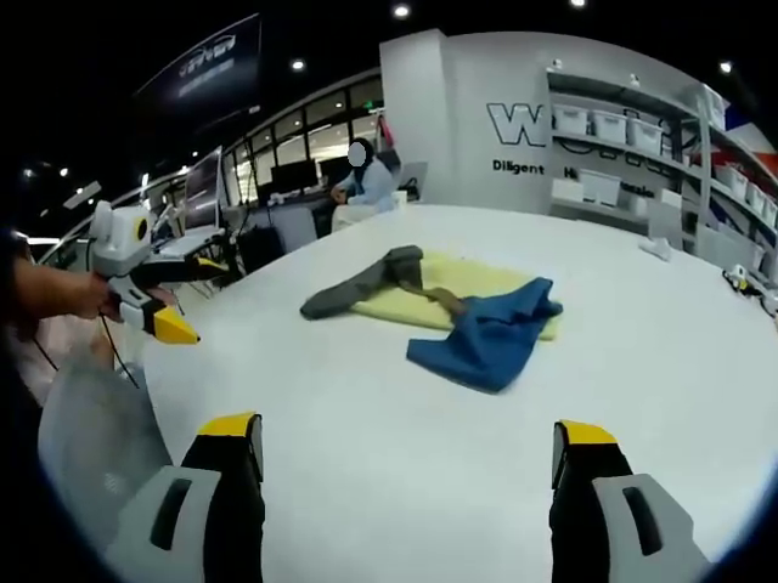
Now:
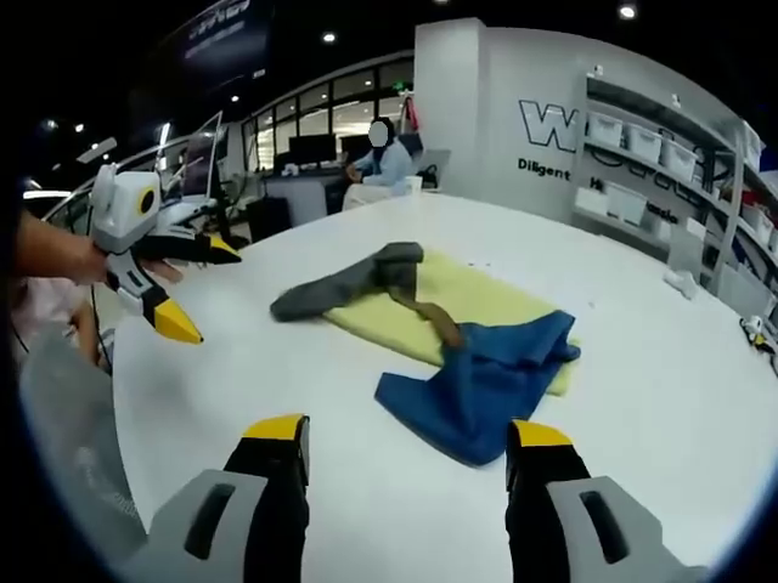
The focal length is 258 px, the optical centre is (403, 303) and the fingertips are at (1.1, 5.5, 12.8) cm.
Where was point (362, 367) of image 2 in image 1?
[391, 340]
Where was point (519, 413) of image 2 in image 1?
[519, 352]
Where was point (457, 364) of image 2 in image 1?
[466, 324]
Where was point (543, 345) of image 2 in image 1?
[530, 303]
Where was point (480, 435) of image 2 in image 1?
[493, 369]
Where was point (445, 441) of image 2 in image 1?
[466, 378]
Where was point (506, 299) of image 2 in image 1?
[496, 277]
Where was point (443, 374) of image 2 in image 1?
[455, 333]
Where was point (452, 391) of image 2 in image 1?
[465, 342]
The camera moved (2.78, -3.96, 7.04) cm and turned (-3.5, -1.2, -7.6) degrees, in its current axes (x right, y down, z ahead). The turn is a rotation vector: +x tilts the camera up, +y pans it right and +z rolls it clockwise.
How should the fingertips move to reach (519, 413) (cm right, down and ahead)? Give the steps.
In image 1: (519, 352)
Lens distortion: too large to triangulate
Depth ~ 19.6 cm
Right of the camera ~ 10.2 cm
Down from the camera ~ 9.7 cm
Offset = (right, down, depth) - fingertips = (10.2, 9.7, 19.6) - (1.1, 5.5, 12.8) = (9.1, 4.2, 6.8) cm
Between the fingers? no
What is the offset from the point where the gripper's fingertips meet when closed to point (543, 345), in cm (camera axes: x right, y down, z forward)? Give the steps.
In image 1: (530, 303)
Lens distortion: too large to triangulate
Depth ~ 22.8 cm
Right of the camera ~ 14.0 cm
Down from the camera ~ 4.2 cm
Offset = (right, down, depth) - fingertips = (14.0, 4.2, 22.8) - (1.1, 5.5, 12.8) = (12.9, -1.3, 10.0) cm
Between the fingers? no
